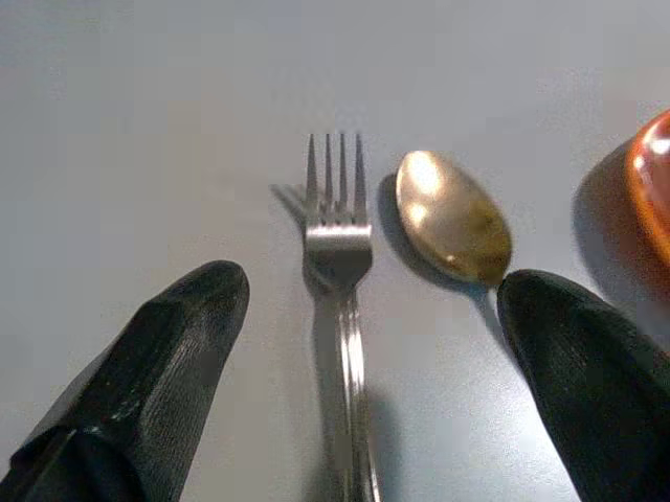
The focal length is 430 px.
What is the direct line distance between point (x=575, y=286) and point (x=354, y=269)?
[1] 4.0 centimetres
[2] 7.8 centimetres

2

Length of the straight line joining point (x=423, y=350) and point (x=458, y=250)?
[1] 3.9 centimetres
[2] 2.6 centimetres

1

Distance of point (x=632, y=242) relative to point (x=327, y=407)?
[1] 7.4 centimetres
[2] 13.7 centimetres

2

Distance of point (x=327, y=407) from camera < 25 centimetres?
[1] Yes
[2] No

1

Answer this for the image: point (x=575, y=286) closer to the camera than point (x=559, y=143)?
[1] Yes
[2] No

1

